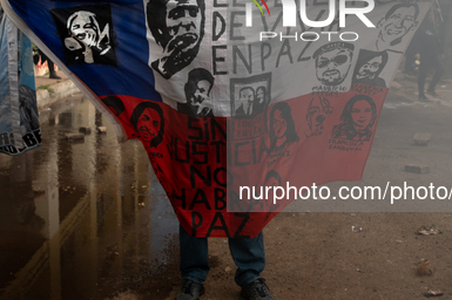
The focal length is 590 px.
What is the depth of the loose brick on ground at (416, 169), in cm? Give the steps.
Endpoints: (404, 168), (428, 170)
Real size: about 25.9 cm
Size in the image = sqrt((428 - 404)^2 + (170 - 168)^2) = 24 px
Distance = focal length * real size / size in the image = 590 * 25.9 / 24 = 636.7 cm
